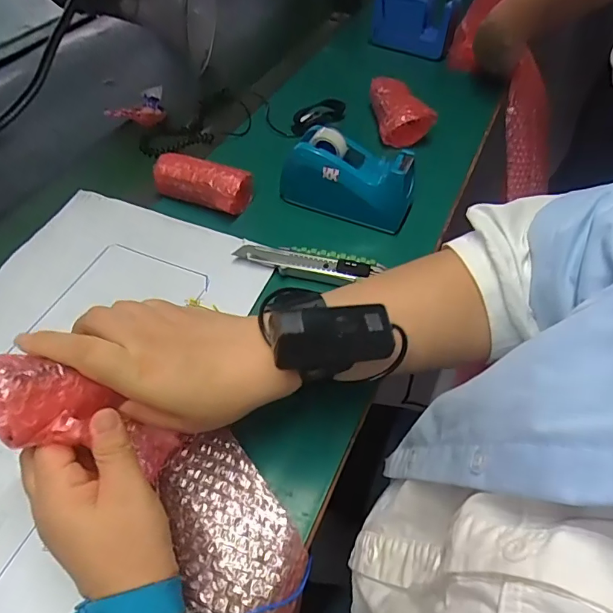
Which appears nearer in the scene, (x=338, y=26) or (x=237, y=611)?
(x=237, y=611)

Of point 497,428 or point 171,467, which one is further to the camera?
point 171,467

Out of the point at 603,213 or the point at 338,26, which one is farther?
the point at 338,26

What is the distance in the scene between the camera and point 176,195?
508mm

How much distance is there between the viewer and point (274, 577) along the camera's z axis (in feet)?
0.948

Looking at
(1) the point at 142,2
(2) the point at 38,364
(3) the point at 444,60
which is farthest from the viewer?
(3) the point at 444,60

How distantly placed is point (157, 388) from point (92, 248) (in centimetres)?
26.3

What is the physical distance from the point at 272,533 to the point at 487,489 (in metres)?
0.158

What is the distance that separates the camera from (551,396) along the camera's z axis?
19.5 cm

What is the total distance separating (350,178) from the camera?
0.464 meters

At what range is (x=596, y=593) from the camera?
0.489 ft

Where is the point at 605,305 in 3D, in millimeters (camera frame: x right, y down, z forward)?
(135, 0, 204)

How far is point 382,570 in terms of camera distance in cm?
28.0

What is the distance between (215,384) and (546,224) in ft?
0.787

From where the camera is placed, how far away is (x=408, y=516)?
10.92 inches

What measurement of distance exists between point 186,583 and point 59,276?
1.010 feet

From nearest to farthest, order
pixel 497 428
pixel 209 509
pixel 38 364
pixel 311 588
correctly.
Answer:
pixel 497 428 < pixel 38 364 < pixel 209 509 < pixel 311 588

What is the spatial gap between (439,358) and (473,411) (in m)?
0.083

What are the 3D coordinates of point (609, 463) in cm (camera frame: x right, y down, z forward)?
(10.7, 5.6, 16.1)

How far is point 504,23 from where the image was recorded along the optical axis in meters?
0.573

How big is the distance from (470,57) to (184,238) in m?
0.590

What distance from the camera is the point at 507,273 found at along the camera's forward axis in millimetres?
298

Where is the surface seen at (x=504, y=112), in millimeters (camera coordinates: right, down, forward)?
(283, -277, 646)
